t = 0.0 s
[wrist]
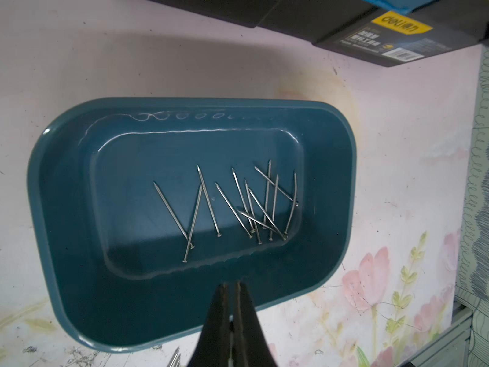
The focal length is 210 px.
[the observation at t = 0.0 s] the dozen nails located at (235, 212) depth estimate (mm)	225
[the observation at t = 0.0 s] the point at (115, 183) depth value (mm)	174
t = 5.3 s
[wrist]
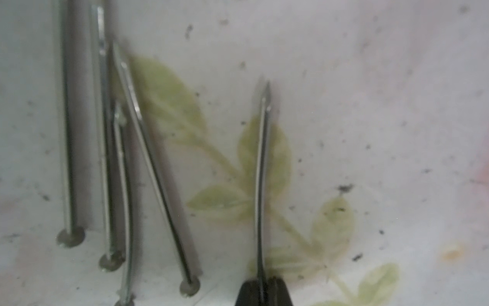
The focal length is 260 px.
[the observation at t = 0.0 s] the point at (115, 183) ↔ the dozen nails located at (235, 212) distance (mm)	119
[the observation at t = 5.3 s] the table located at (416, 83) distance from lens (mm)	58
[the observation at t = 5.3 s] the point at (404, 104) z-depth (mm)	61
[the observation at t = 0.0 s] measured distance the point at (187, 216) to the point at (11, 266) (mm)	147
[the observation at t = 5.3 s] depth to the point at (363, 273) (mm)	91
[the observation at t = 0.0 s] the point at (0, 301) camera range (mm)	159
